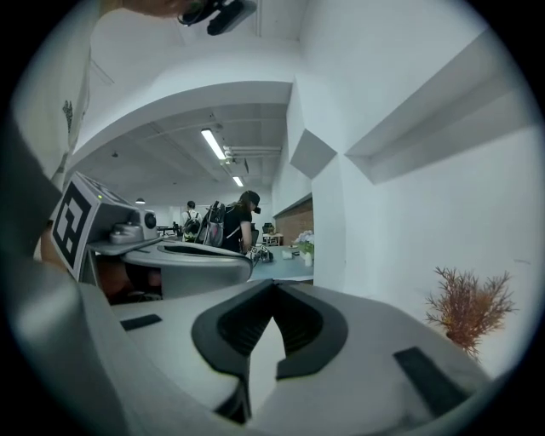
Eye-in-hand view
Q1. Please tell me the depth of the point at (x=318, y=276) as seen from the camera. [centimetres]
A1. 80 centimetres

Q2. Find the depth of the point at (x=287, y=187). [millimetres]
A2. 2152 millimetres

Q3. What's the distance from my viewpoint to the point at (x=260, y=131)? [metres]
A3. 2.37 metres

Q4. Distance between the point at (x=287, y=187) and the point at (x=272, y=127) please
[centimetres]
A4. 130 centimetres

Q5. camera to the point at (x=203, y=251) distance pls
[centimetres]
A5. 12 centimetres

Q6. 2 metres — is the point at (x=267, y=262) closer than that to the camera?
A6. yes

